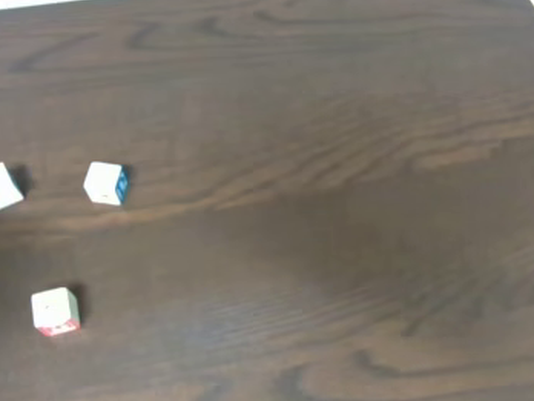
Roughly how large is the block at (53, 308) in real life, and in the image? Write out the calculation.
Physical size ≈ 3.9 cm
Edge pixels: (50, 289), (59, 333)
Apparent size = √((59 - 50)² + (333 - 289)²) = 45 px
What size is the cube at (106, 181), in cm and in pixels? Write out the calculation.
Physical size ≈ 3.8 cm
Edge pixels: (103, 202), (109, 164)
Apparent size = √((109 - 103)² + (202 - 164)²) = 38 px
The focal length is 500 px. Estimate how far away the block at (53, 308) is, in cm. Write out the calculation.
Distance from the camera = focal length · physical size / apparent size = 500 · 3.9 / 45 = 43.3 cm
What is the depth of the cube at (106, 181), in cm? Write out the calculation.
Distance from the camera = focal length · physical size / apparent size = 500 · 3.8 / 38 = 50.0 cm
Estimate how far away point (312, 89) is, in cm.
59.9
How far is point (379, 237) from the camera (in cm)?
52.0
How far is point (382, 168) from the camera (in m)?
0.557
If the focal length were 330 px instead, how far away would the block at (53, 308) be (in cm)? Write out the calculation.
Distance from the camera = focal length · physical size / apparent size = 330 · 3.9 / 45 = 28.6 cm
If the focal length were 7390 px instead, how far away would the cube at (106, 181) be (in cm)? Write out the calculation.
Distance from the camera = focal length · physical size / apparent size = 7390 · 3.8 / 38 = 739.0 cm
